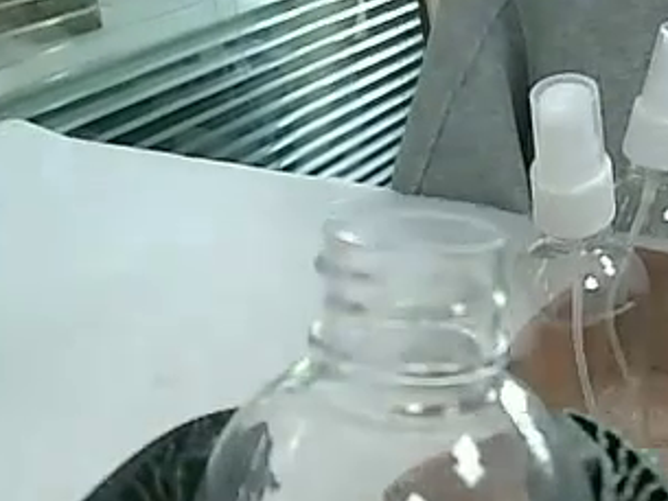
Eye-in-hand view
the surface at (581, 55) to the surface at (185, 309) dist ... 26.7 cm
the surface at (202, 178) depth from viewpoint ... 72.8 cm
camera-to-surface at (581, 55) distance ... 56.1 cm
the surface at (338, 478) camera range ... 10.2 cm
the surface at (117, 403) depth from viewpoint ... 47.8 cm
estimated depth of the surface at (255, 278) ... 58.0 cm
the surface at (185, 309) range from camera ... 55.5 cm
the surface at (485, 488) → the surface at (255, 278) length ... 48.3 cm
